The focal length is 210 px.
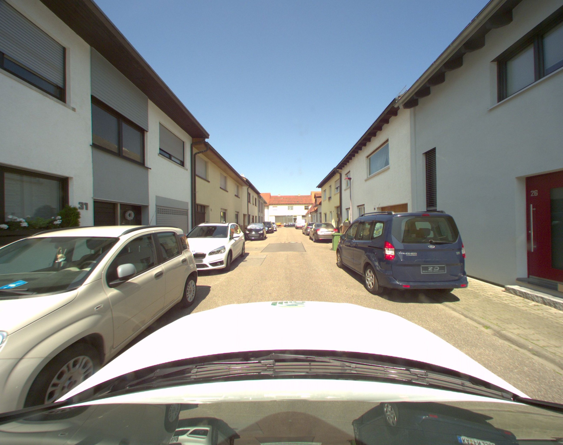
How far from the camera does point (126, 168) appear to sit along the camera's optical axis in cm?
637

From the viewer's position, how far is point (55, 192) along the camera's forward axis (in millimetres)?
4909

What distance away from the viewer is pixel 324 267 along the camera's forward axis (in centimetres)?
699

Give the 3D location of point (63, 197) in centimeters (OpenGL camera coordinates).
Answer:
(-515, 55, -488)

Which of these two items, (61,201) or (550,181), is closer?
(550,181)

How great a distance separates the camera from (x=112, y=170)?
5.85m

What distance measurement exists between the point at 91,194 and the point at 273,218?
179 feet

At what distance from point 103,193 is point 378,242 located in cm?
688

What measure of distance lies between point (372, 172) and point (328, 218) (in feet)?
39.7

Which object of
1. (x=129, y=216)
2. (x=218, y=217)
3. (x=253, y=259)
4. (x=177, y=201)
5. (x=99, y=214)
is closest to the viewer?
(x=99, y=214)

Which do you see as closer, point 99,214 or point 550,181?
point 550,181

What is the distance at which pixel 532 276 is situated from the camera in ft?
14.3

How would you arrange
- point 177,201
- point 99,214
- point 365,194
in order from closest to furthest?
1. point 99,214
2. point 177,201
3. point 365,194

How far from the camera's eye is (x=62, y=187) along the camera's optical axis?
475 cm

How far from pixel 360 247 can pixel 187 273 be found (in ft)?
12.4

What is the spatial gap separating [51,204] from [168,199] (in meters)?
3.91

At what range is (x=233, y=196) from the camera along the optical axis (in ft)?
64.2

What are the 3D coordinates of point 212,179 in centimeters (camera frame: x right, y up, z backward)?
(-486, 278, -1409)

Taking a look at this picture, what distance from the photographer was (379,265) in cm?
417

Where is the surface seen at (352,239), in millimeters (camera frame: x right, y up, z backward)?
(1826, -480, -5763)

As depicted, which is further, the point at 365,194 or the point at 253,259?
the point at 365,194

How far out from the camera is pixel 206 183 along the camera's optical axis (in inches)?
514

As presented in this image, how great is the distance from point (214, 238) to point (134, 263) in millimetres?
4487
